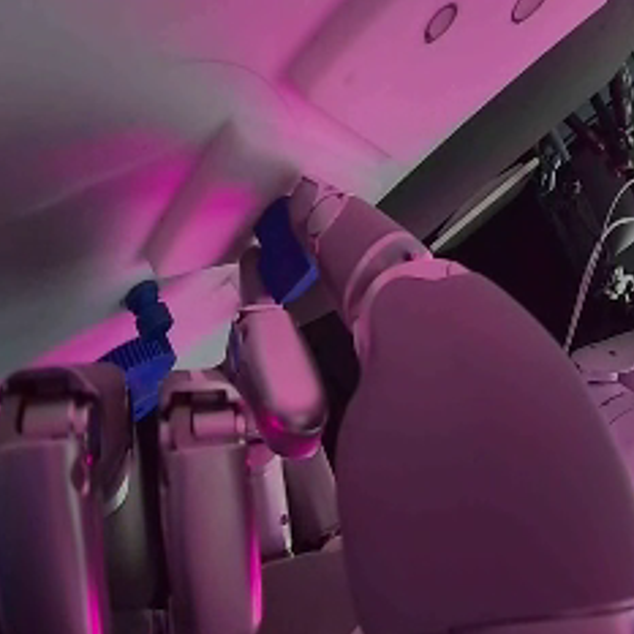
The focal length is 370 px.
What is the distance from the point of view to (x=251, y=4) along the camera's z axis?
0.214 ft

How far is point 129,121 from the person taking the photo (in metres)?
0.070

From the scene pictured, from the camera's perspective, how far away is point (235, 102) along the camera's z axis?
86 millimetres

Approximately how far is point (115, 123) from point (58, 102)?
0.014 meters

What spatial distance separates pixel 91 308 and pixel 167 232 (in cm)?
3.8

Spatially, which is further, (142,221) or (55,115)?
(142,221)

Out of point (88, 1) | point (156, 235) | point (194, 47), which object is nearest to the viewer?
point (88, 1)

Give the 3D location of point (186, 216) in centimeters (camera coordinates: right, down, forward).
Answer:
(-3.8, -2.4, 10.3)

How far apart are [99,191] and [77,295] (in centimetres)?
3.8

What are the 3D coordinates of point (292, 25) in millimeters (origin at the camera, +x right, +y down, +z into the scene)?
(-7, -54, 76)

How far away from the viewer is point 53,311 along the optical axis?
3.89 inches

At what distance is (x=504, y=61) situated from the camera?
0.144 metres

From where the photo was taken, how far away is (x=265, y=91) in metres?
0.089

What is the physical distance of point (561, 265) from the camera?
203.1cm

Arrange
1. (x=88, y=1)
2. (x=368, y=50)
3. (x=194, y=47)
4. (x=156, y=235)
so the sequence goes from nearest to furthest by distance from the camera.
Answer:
(x=88, y=1)
(x=194, y=47)
(x=368, y=50)
(x=156, y=235)

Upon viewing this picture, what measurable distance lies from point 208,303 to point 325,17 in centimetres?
13.8

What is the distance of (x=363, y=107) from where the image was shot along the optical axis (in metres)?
0.112

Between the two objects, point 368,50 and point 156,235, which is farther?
point 156,235

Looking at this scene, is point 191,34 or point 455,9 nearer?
point 191,34

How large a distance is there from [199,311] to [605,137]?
2.547 ft

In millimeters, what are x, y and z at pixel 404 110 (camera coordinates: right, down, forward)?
(33, -64, 131)

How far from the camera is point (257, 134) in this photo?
0.315 ft

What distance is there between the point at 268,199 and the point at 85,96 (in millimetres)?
74
